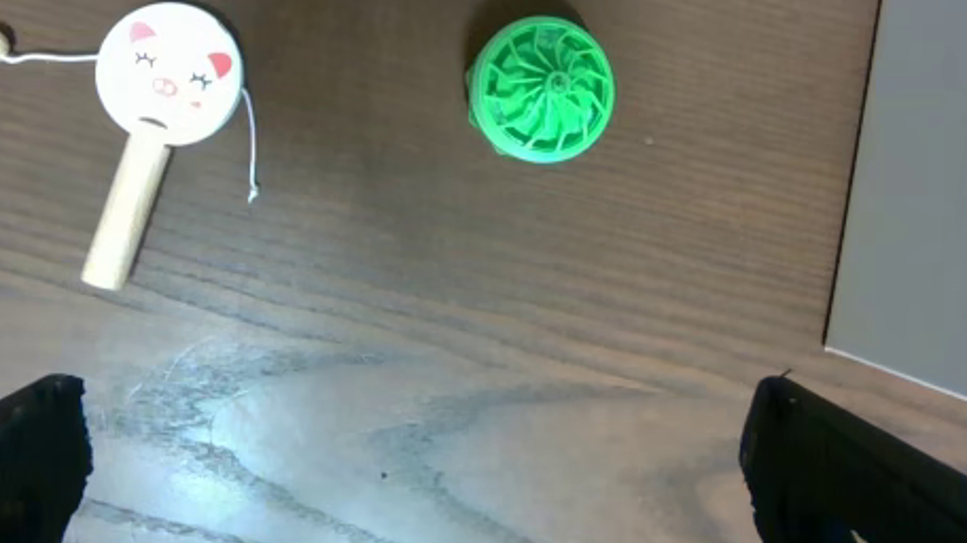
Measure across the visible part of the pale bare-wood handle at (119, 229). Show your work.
Real size ≈ 5.7 cm
Opposite edges: (100, 288), (153, 133)
Apparent size = sqrt((153 - 100)^2 + (288 - 133)^2) = 164 px
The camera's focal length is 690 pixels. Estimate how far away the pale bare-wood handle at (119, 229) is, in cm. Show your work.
Depth = focal length * real size / apparent size = 690 * 5.7 / 164 = 24.0 cm
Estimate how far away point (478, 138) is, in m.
0.266
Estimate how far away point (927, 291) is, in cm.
23.8
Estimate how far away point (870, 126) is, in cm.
28.0
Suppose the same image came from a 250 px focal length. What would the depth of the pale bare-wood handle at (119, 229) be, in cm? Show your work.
Depth = focal length * real size / apparent size = 250 * 5.7 / 164 = 8.7 cm
